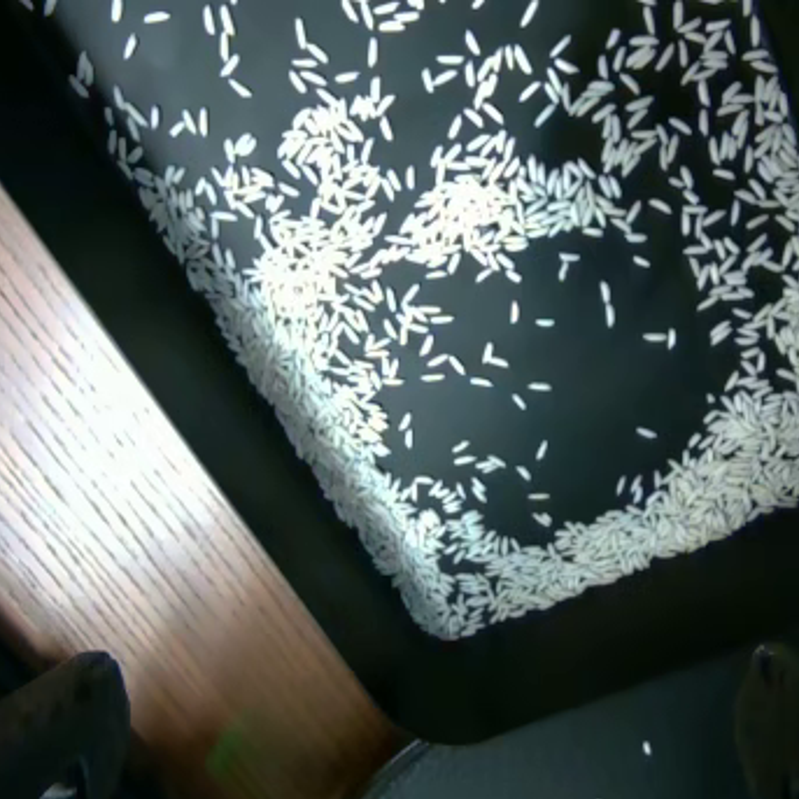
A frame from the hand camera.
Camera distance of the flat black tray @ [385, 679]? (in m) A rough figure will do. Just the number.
0.24

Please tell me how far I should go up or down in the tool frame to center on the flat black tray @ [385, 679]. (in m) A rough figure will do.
0.11 down

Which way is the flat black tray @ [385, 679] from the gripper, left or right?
left

